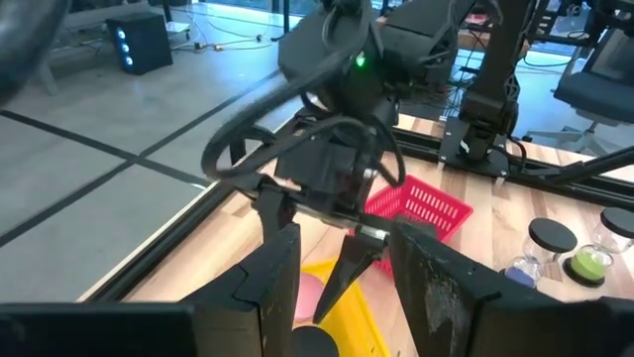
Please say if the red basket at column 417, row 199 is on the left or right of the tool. Right
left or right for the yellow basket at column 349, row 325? Right
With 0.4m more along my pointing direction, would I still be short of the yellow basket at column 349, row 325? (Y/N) N
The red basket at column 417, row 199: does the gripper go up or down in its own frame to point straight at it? Down
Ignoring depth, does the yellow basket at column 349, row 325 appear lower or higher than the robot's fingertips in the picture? Lower
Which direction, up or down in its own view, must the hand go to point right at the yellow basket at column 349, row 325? Down
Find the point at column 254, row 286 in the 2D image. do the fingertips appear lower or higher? Higher
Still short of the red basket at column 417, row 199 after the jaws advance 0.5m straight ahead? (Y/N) N
